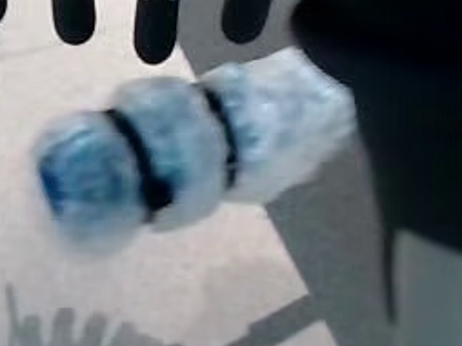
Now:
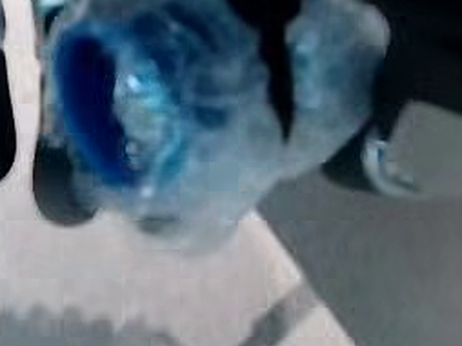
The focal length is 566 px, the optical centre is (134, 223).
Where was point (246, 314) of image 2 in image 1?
[243, 318]
